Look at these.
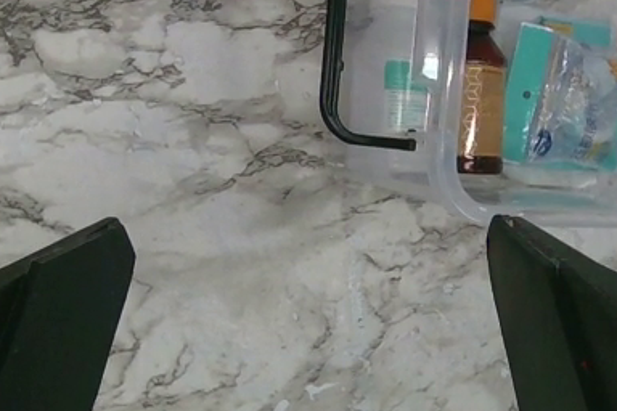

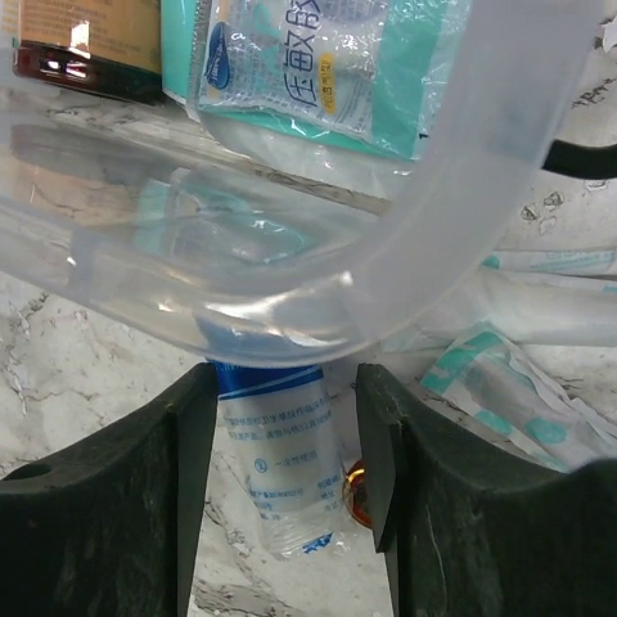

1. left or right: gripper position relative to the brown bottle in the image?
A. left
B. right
B.
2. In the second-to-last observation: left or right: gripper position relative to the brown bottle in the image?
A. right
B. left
B.
